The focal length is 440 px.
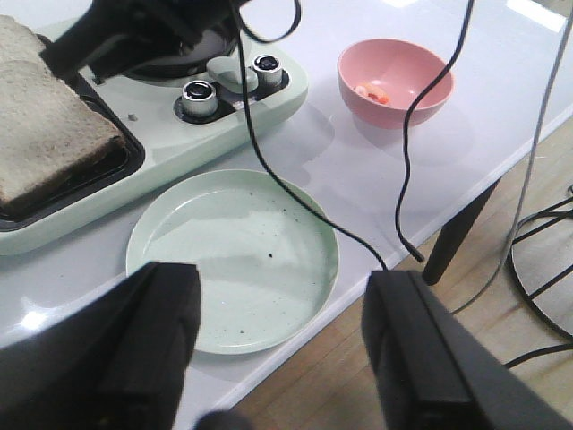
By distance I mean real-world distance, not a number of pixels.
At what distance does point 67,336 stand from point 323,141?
446 mm

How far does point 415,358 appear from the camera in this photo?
0.080 meters

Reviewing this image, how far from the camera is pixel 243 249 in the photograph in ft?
1.334

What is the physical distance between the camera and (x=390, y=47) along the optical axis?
21.52 inches

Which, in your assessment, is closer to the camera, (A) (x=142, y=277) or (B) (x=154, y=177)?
(A) (x=142, y=277)

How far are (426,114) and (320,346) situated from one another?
0.830m

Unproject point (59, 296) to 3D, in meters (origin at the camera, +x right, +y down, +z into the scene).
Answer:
(-0.190, 0.085, 0.369)

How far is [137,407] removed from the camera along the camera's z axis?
72 millimetres

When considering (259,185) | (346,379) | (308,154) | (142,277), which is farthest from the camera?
(346,379)

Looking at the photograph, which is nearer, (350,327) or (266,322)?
(266,322)

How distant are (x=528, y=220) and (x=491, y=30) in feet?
3.093

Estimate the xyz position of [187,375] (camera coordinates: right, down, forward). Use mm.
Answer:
(-77, 139, 339)

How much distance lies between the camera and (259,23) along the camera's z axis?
2.111 ft

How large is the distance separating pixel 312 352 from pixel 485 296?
0.536m

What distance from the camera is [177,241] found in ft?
1.328

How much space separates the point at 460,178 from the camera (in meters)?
0.490

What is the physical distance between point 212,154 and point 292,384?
827 mm

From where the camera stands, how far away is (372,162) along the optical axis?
0.495 m

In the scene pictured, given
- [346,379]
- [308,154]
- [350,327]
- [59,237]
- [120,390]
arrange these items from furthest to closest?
[350,327] > [346,379] > [308,154] > [59,237] > [120,390]

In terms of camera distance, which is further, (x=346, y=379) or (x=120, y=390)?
(x=346, y=379)

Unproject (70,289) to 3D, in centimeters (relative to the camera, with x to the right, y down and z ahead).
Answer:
(-18.3, 8.0, 37.4)

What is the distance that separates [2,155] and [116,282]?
134mm

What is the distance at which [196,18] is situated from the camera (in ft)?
0.982
